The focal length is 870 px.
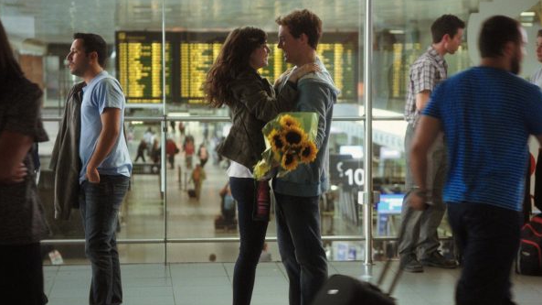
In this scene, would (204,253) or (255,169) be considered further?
(204,253)

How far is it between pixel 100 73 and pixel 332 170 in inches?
117

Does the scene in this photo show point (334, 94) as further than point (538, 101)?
Yes

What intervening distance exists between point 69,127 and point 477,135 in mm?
2430

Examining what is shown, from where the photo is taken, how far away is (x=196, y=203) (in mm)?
7475

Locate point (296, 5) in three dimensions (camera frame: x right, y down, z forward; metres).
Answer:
(0.21, -1.23, 7.30)

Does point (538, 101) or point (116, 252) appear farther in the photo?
point (116, 252)

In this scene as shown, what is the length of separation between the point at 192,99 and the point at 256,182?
2.91 m

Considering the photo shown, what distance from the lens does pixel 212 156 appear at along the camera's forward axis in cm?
754

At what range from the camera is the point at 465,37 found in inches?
280

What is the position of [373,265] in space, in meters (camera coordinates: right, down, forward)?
(0.83, 0.91, 7.09)

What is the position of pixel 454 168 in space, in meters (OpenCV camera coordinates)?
(0.77, 0.07, 3.66)

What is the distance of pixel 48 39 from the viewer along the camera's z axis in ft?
22.7

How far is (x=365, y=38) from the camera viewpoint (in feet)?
22.8

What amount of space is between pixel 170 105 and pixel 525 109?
4019mm

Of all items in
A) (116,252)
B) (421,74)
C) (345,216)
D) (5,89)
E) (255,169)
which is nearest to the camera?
(5,89)

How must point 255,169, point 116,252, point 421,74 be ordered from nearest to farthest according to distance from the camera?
point 255,169 → point 116,252 → point 421,74

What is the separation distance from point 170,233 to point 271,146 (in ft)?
10.5

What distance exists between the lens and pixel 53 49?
6945 millimetres

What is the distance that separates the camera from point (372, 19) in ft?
22.4

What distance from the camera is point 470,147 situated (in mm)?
3583

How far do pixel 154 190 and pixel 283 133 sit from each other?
3.26 metres

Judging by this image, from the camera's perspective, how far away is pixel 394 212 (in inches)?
288
